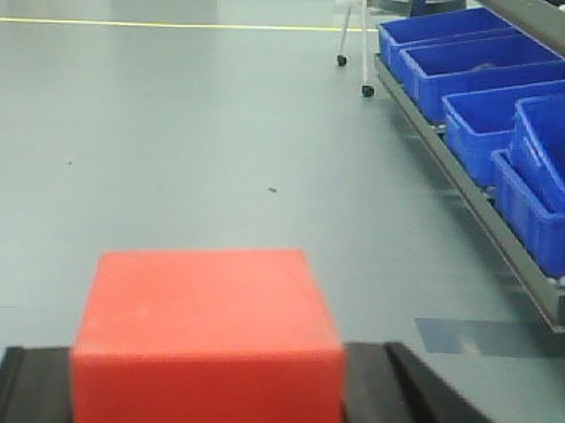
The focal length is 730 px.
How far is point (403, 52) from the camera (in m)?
2.599
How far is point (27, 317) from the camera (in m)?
1.799
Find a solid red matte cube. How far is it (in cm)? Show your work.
Location: (207, 354)
Edges: (75, 412), (340, 409)
Size in pixels = sqrt((340 - 75)^2 + (412 - 409)^2) = 265 px
Real size: about 3.3 cm
Distance = focal length * real size / size in pixels = 730 * 3.3 / 265 = 9.1 cm
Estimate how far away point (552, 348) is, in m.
1.701
